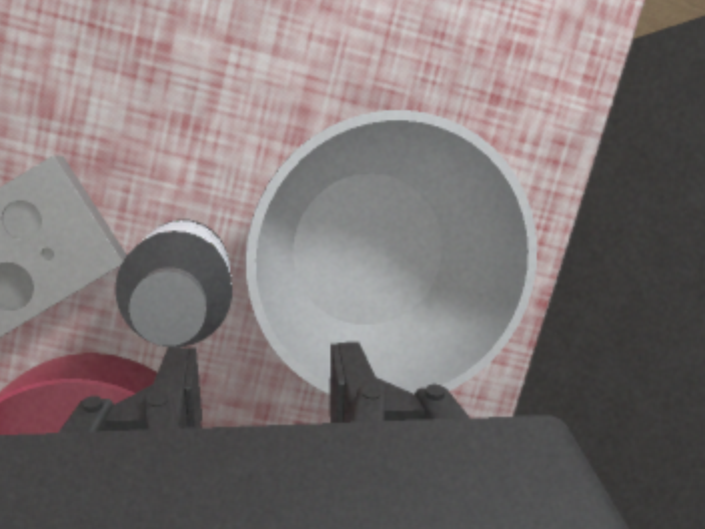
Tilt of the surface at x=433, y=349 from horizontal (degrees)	67°
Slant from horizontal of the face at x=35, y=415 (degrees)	0°
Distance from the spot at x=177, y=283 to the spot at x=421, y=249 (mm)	196 millimeters
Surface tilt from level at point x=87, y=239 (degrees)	0°
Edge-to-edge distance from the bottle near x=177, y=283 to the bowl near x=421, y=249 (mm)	8 millimeters
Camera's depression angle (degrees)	77°
